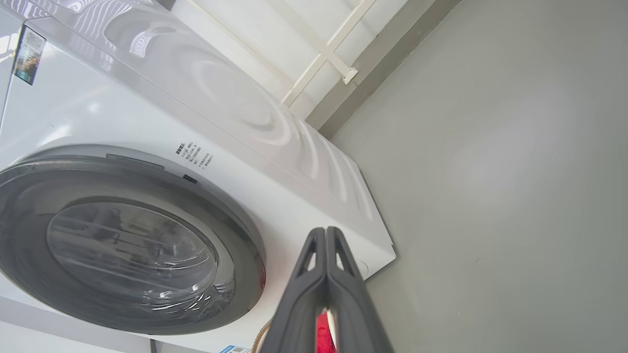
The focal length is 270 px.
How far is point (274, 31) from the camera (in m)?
1.159
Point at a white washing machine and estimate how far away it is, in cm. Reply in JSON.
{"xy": [155, 184], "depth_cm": 38.2}
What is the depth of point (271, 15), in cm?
112.3
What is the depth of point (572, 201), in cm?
42.4
